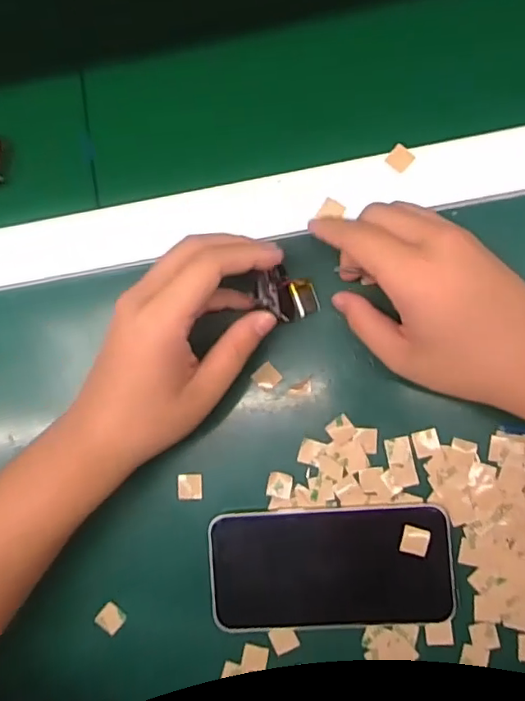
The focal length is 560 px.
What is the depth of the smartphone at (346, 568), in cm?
34.4
